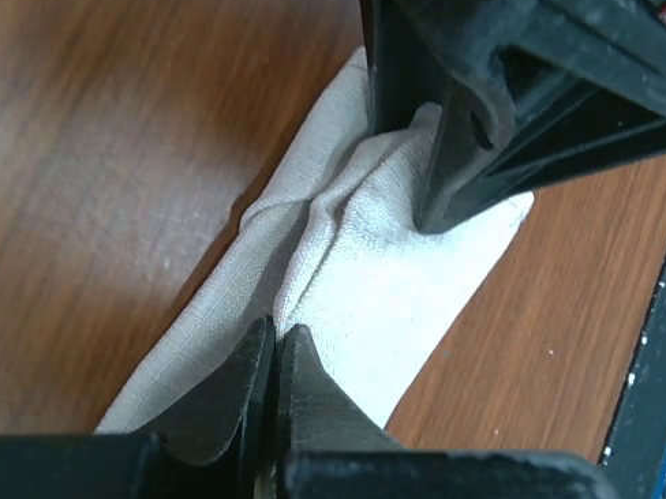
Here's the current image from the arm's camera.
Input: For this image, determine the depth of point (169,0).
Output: approximately 153 mm
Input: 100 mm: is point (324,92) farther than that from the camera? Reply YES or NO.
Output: YES
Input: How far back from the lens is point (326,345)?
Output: approximately 155 mm
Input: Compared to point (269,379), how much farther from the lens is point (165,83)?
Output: approximately 50 mm
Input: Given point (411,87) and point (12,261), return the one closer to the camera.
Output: point (12,261)
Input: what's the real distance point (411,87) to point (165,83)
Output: approximately 73 mm
